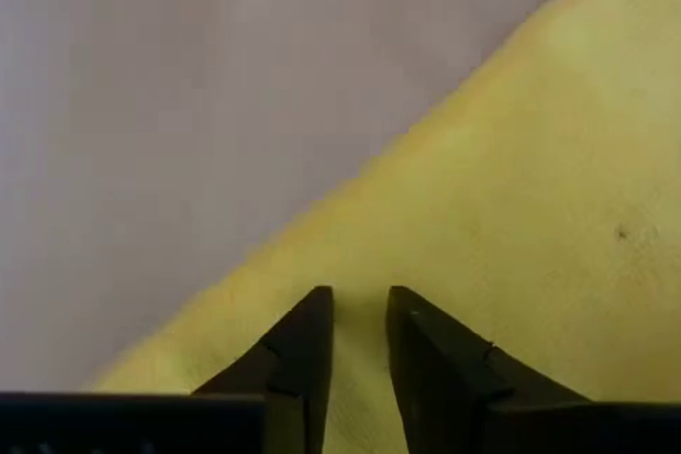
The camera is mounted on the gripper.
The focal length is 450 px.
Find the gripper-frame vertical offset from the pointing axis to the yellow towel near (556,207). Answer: You need 2.5 cm up.
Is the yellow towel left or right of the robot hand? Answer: Confirmed: right.
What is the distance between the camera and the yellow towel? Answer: That's 10.5 cm.
